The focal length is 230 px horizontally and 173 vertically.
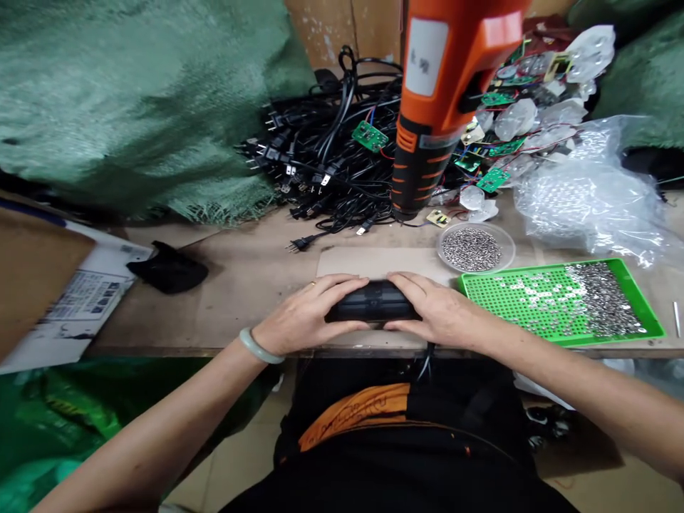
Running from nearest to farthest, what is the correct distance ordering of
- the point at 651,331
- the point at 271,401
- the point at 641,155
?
the point at 651,331 → the point at 641,155 → the point at 271,401

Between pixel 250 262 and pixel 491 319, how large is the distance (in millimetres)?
407

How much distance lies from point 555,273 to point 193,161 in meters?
0.584

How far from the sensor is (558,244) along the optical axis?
300mm

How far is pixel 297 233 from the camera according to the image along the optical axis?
0.451m

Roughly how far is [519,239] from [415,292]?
254mm

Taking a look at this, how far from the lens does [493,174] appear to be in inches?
11.82

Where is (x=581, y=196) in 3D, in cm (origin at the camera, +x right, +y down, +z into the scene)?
(33.0, -11.1, 25.7)

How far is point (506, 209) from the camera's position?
1.190 feet

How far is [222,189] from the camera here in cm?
40.4

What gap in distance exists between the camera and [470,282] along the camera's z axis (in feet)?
1.077

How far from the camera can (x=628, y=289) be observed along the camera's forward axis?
265 mm

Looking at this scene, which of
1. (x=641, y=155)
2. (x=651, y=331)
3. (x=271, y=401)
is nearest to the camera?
(x=651, y=331)

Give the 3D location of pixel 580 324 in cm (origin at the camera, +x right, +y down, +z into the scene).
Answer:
(35.5, 13.5, 27.7)

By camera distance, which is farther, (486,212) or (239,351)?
(486,212)

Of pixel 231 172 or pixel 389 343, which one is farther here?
pixel 231 172

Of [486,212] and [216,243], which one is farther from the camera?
[216,243]

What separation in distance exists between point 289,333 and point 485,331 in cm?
22.7

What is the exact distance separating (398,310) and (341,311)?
0.075m

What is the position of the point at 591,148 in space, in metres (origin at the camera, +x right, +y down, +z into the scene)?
(0.394, -0.228, 0.294)

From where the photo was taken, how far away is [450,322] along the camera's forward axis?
24.1 cm

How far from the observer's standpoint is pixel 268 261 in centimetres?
44.1

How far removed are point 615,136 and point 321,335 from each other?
60.5 cm
